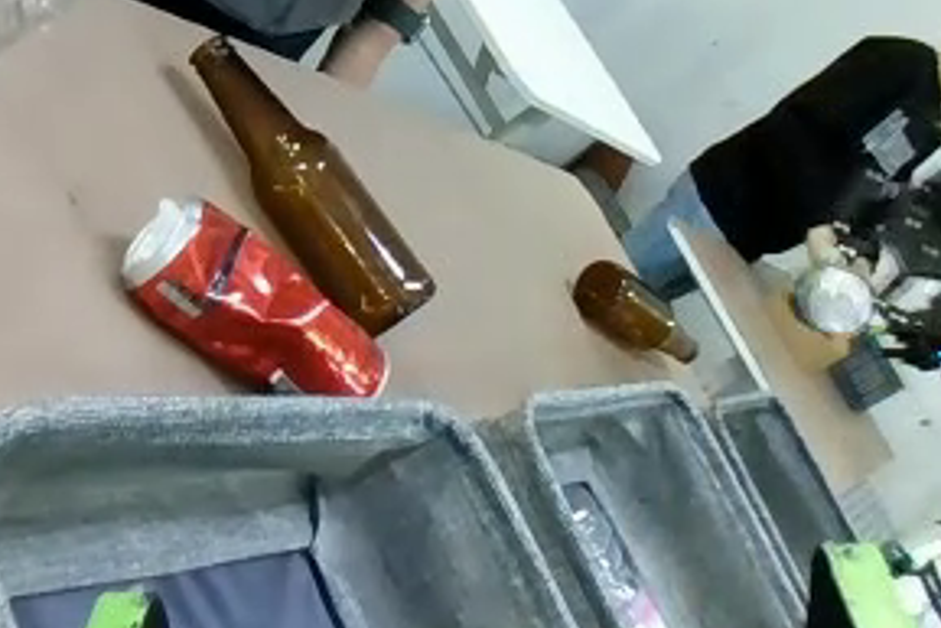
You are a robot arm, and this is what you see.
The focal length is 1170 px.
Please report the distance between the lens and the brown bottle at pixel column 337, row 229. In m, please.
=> 0.623 m or so.
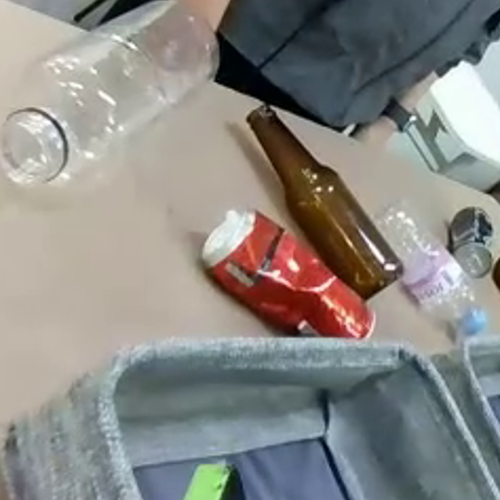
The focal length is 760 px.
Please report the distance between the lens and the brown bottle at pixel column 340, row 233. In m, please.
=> 0.621 m or so.
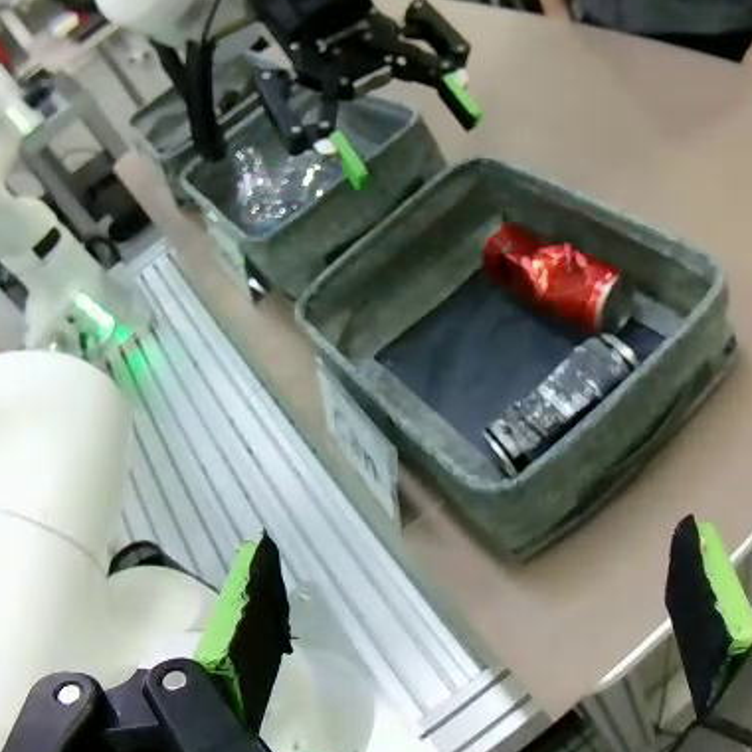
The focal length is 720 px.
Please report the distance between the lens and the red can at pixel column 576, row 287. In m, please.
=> 0.518 m or so.
